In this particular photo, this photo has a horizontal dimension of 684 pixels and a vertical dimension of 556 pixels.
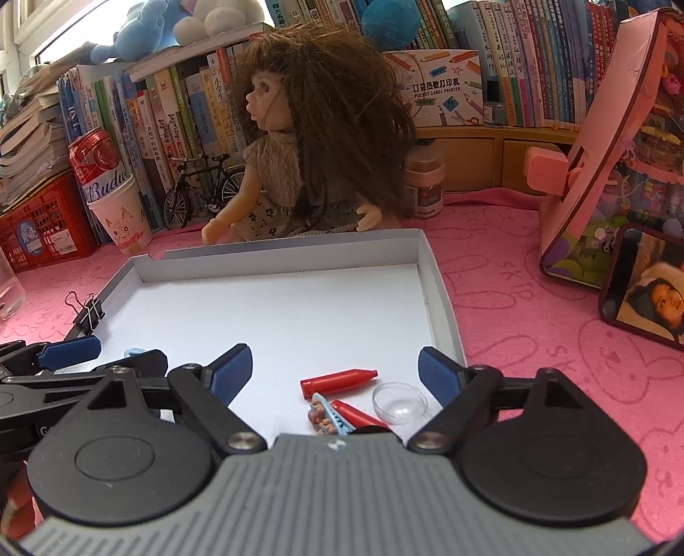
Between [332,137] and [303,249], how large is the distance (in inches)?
3.89

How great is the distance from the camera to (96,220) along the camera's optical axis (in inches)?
16.73

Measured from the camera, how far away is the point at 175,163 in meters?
0.406

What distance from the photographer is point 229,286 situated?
0.935 ft

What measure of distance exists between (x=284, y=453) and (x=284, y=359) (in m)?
0.163

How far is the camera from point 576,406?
6.3cm

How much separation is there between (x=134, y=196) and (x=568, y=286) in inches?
20.10

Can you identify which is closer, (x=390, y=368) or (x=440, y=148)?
(x=390, y=368)

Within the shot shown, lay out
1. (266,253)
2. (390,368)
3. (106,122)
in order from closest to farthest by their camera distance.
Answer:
1. (390,368)
2. (266,253)
3. (106,122)

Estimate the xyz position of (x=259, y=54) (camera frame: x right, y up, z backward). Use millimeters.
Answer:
(-68, 189, -225)

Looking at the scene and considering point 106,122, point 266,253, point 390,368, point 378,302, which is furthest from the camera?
point 106,122

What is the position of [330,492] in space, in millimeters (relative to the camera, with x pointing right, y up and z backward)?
(-1, -36, -43)

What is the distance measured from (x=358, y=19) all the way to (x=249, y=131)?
210 millimetres

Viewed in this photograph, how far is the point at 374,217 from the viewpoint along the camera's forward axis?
267 millimetres

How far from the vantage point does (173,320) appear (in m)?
0.255

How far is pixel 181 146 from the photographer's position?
39.3cm

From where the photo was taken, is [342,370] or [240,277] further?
[240,277]

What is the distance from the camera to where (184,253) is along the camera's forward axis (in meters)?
0.291

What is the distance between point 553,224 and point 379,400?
8.08 inches

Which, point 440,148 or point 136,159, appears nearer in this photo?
point 440,148

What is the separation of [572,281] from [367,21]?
354 mm

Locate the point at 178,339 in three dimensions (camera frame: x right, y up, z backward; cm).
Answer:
(-13.0, -5.5, -23.5)

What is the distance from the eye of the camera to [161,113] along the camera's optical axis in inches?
14.41
